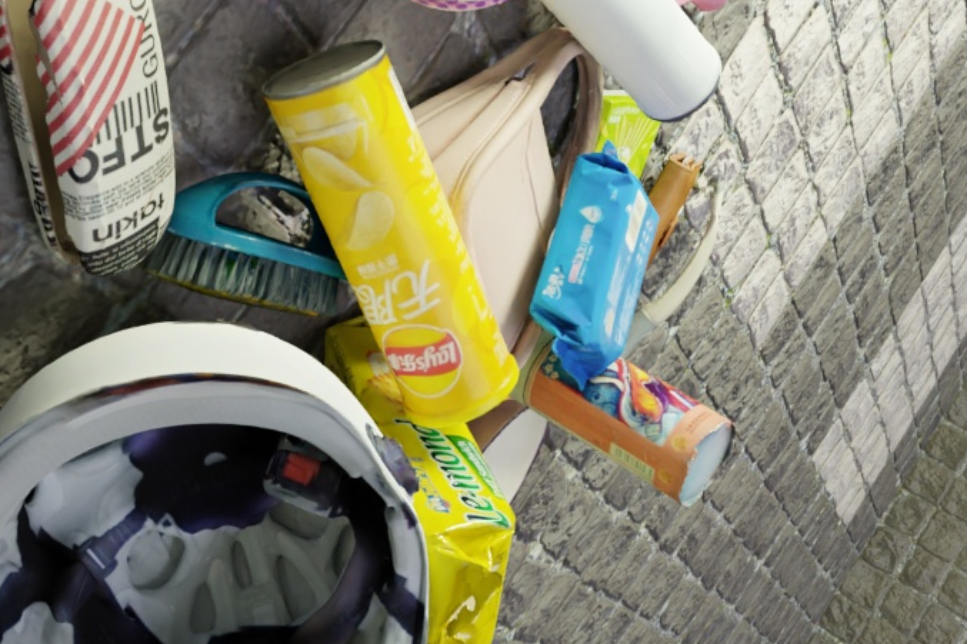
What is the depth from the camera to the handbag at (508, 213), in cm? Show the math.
Opposite edges: (423, 100), (525, 354)
Physical span across the view ~ 18.4 cm
Apparent span = sqrt((525 - 423)**2 + (354 - 100)**2) = 274 px
Focal length ~ 1310 px
Depth = focal length * physical span / apparent span = 1310 * 18.4 / 274 = 88.0 cm
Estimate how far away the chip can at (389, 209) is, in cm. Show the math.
Opposite edges: (318, 52), (474, 419)
Physical span across the view ~ 22.1 cm
Apparent span = sqrt((474 - 318)**2 + (419 - 52)**2) = 399 px
Depth = focal length * physical span / apparent span = 1310 * 22.1 / 399 = 72.6 cm
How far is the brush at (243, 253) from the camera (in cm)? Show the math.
Opposite edges: (144, 264), (340, 264)
Physical span across the view ~ 10.7 cm
Apparent span = 340 - 144 = 196 px
Depth = focal length * physical span / apparent span = 1310 * 10.7 / 196 = 71.5 cm
